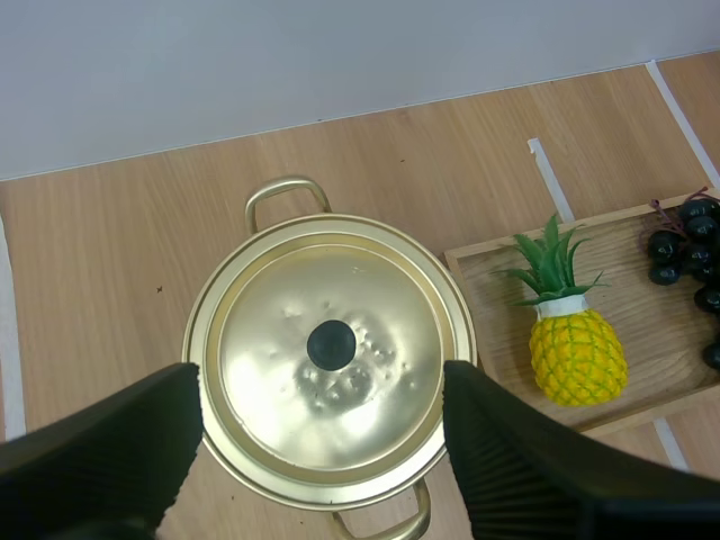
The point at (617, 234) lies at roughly thirty-eight centimetres from the camera.
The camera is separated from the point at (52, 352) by thirty-one centimetres.
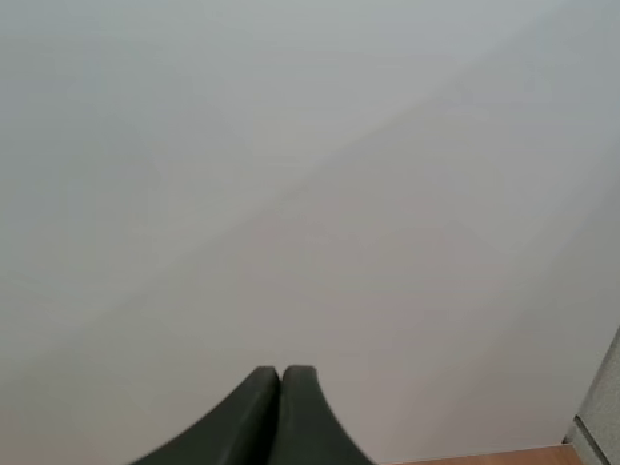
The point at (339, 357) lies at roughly fifty centimetres from the camera.
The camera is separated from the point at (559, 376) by fifty-six centimetres.
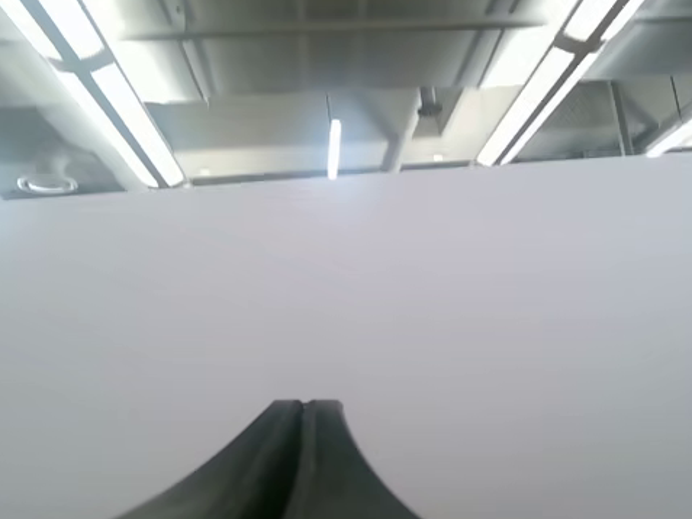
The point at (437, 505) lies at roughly forty-nine centimetres from the camera.
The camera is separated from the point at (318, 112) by three hundred thirty-three centimetres.
